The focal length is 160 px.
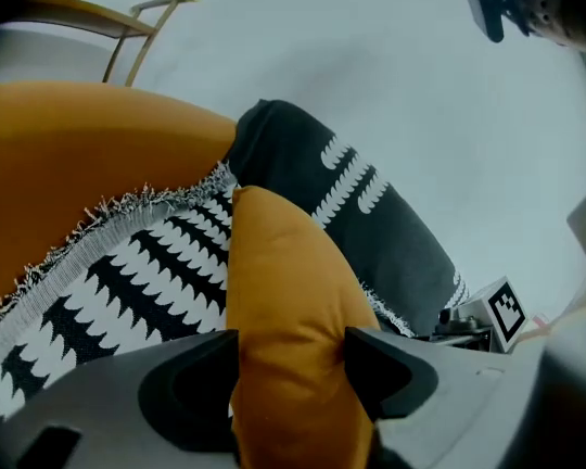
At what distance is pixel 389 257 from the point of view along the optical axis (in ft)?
1.317

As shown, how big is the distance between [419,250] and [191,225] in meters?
0.560

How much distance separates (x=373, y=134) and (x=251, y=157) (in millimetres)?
320

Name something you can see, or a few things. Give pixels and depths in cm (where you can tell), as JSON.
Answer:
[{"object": "black cushion", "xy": [384, 228], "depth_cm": 39.0}, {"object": "fringed throw", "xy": [134, 283]}, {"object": "pillow", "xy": [287, 325]}, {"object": "bolster", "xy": [68, 184]}]

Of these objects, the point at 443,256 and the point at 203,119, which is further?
the point at 443,256

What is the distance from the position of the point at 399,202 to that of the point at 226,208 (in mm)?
429

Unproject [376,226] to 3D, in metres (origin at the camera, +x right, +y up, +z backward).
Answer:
(0.210, 0.023, -0.387)

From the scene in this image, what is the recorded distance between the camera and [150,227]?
0.183 meters

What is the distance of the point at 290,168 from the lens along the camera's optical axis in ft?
1.159

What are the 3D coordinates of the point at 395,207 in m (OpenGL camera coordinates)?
(0.269, 0.074, -0.388)

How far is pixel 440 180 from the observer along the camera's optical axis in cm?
38.2

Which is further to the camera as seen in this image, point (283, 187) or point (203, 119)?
point (283, 187)

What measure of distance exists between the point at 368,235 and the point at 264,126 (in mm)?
355

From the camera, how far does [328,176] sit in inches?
14.26

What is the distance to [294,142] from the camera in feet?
1.132

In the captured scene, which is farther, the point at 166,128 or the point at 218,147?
the point at 218,147

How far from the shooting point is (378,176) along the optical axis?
37.9 centimetres

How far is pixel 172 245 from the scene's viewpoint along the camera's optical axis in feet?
0.632
